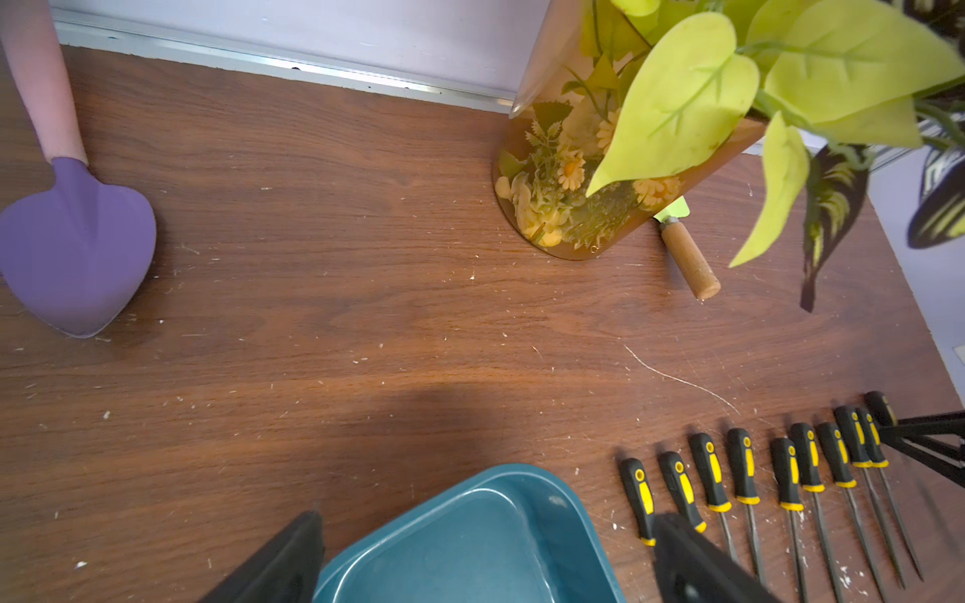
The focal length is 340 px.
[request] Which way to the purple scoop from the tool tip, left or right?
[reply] Left.
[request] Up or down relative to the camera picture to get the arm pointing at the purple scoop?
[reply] Up.
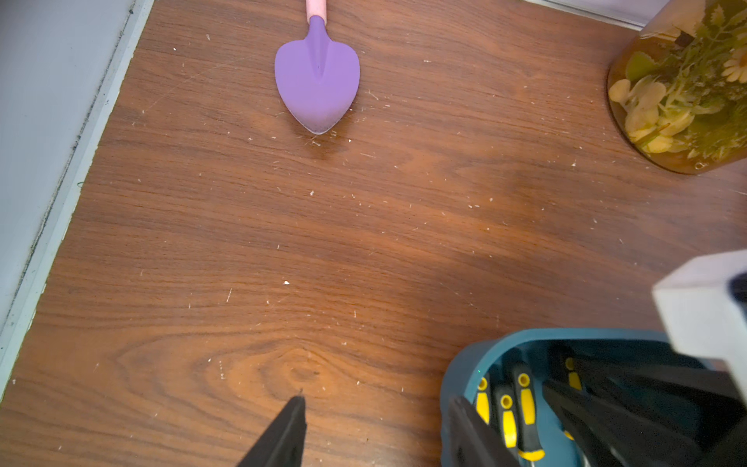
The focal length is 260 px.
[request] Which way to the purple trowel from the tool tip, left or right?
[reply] Left.
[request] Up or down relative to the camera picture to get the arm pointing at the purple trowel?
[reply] Up.
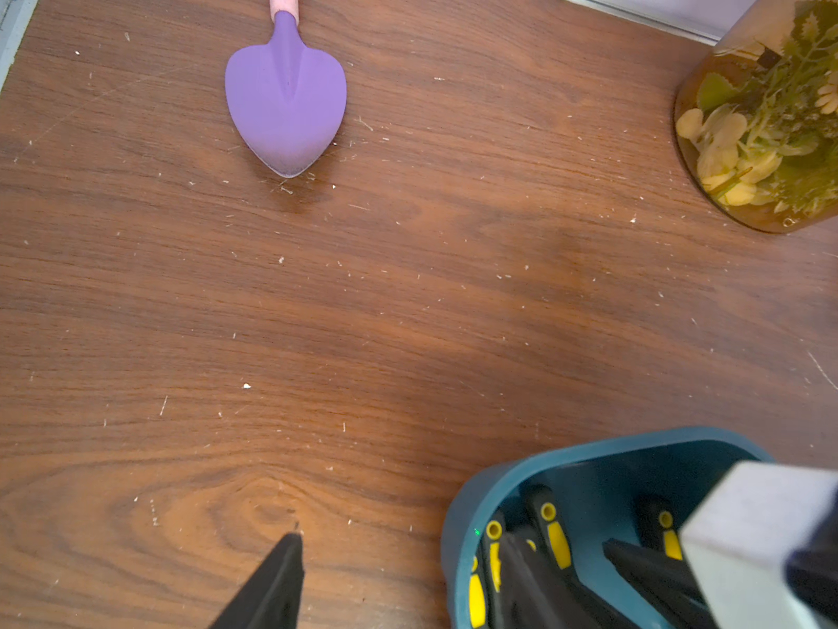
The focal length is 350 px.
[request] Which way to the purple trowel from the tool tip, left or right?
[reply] Left.
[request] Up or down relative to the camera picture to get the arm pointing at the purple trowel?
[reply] Up.
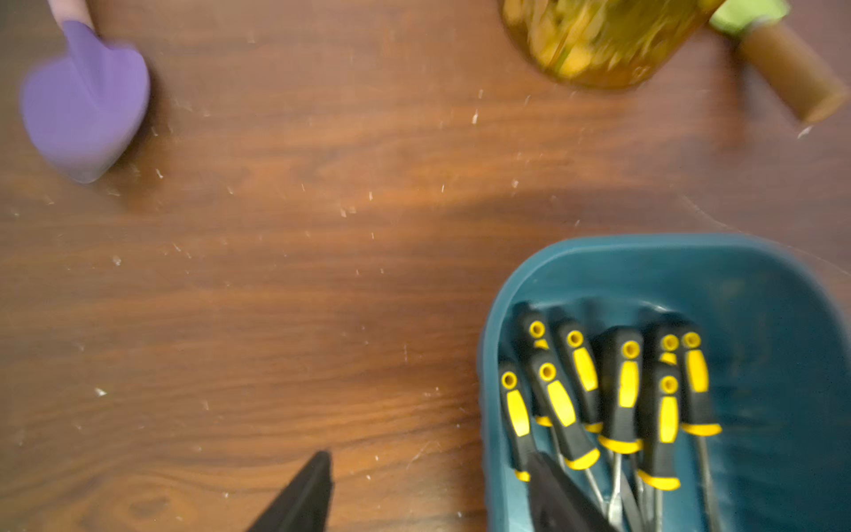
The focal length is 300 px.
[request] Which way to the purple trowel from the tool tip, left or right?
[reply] Left.
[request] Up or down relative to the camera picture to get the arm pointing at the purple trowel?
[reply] Up.
